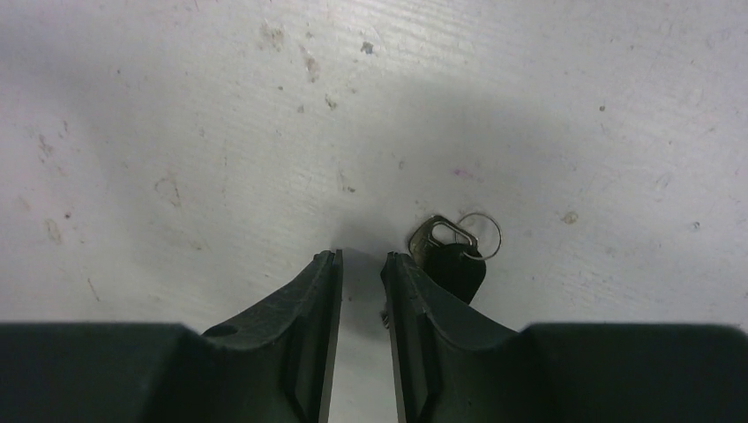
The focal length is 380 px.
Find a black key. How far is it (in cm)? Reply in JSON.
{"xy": [452, 269], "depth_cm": 14.9}
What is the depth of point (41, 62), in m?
0.14
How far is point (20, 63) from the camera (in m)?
0.14
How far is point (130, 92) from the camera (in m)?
0.14
